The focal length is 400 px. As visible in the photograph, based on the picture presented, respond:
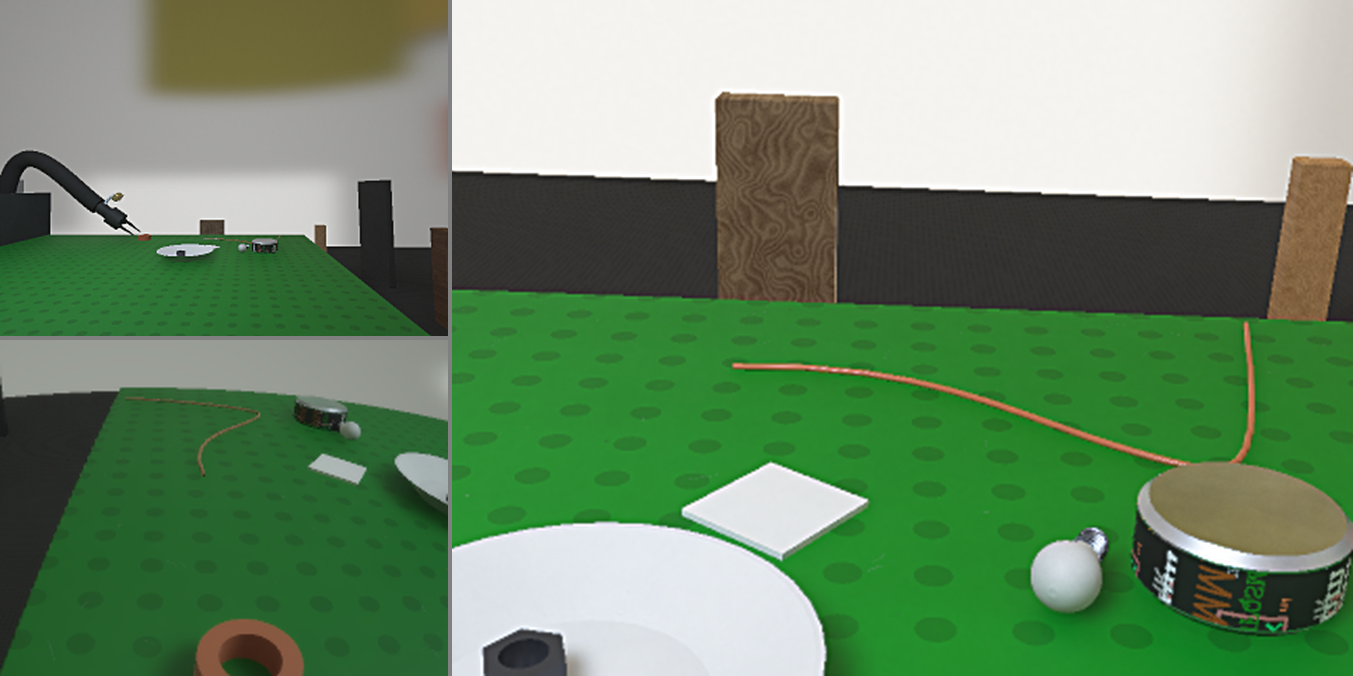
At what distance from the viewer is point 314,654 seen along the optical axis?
216 mm

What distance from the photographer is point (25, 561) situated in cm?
164.3

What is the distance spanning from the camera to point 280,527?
0.34 meters

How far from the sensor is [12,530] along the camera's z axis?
1846mm

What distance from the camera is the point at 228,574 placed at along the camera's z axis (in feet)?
0.89
